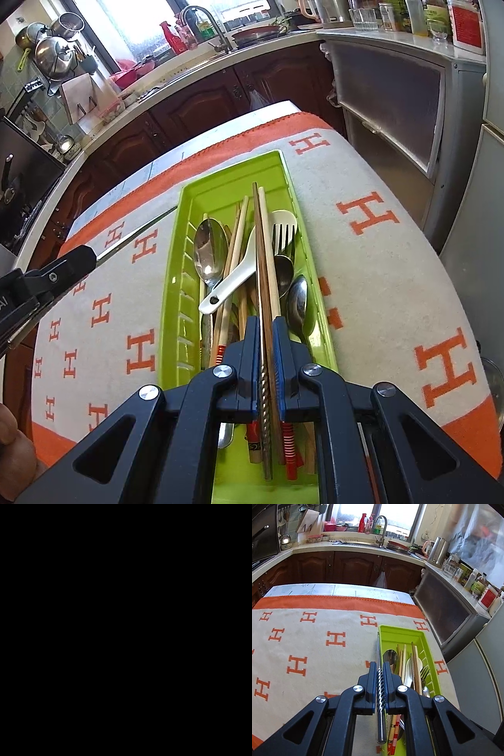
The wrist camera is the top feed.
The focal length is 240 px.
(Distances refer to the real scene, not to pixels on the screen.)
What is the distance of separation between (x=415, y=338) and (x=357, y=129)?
3.024 ft

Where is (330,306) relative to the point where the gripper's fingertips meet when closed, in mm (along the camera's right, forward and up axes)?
(52, 44, 3)

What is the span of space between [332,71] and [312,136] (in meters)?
0.761

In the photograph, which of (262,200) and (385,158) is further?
(385,158)

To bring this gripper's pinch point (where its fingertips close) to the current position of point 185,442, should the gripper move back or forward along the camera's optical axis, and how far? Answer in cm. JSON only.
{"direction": "back", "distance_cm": 8.1}

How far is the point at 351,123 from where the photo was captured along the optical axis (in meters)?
0.830

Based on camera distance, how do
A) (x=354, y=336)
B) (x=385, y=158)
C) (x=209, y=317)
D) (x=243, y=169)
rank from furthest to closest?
(x=385, y=158) > (x=243, y=169) > (x=209, y=317) > (x=354, y=336)

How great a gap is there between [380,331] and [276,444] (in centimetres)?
10.5

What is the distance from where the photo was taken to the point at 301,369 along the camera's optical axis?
3.05 inches

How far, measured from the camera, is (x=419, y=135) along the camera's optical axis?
427mm

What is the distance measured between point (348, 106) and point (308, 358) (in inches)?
37.45

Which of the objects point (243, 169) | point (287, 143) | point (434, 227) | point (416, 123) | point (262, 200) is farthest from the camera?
point (434, 227)

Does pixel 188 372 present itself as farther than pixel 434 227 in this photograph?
No

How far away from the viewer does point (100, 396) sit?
0.660 ft

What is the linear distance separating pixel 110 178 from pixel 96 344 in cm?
96.7

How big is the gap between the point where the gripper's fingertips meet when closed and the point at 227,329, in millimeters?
54

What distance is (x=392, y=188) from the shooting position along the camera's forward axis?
0.721 metres

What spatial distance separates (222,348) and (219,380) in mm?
95

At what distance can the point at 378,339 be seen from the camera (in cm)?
14.2

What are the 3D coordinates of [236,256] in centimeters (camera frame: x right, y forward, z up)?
(-1.3, 20.4, -0.4)

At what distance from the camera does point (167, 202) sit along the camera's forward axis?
1.140 feet

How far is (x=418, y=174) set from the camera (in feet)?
1.669

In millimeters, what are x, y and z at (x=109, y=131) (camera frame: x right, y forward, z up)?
(-608, 780, 518)

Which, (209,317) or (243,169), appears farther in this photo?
(243,169)

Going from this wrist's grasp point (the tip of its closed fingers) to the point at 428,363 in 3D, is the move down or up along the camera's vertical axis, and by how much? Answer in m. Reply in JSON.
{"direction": "down", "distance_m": 0.030}

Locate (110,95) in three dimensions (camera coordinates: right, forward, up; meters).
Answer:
(-0.854, 1.001, 0.945)

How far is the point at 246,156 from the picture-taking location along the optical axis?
0.334m
